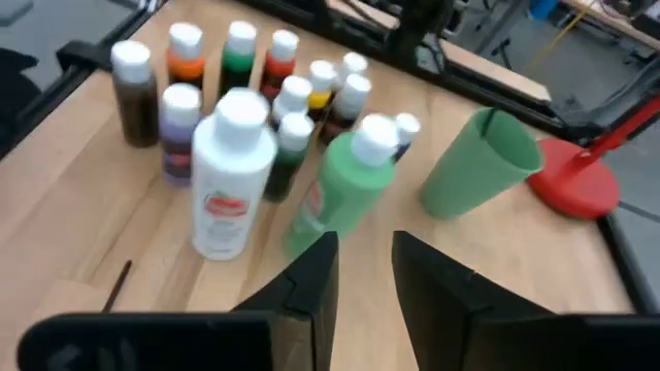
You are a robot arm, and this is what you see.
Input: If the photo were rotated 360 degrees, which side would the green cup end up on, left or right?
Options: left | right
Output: right
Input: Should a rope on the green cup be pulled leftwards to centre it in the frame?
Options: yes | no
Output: yes
